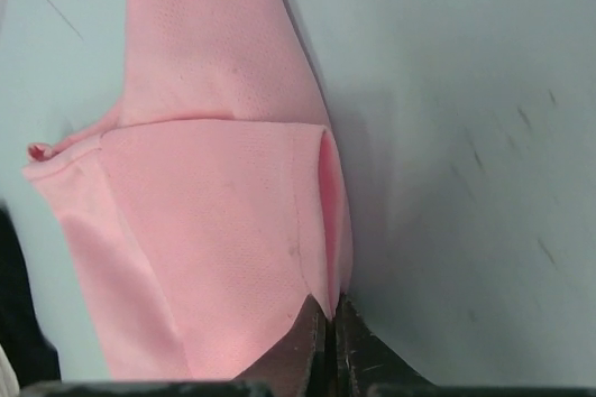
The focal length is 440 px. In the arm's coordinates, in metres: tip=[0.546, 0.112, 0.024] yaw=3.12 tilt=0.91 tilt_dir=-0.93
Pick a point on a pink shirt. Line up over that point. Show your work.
Pink shirt: at (220, 205)
Spot straight below the gripper: (339, 299)
Error right in the picture ≈ -0.049 m
Error up in the picture ≈ 0.030 m
Picture right, in the arm's axes = (cos(yaw), sin(yaw)) = (cos(3.12), sin(3.12)) = (-1.000, 0.022)
Picture up, in the arm's axes = (-sin(yaw), cos(yaw)) = (-0.022, -1.000)
Move = error right · picture right + error up · picture up = -0.049 · (-1.000, 0.022) + 0.030 · (-0.022, -1.000) = (0.048, -0.031) m
New position = tip + move = (0.546, 0.112) + (0.048, -0.031) = (0.594, 0.081) m
Distance to move = √(0.048² + (-0.031)²) = 0.057 m
Already lined up (within 0.02 m)? 0.057 ≥ 0.02, so no
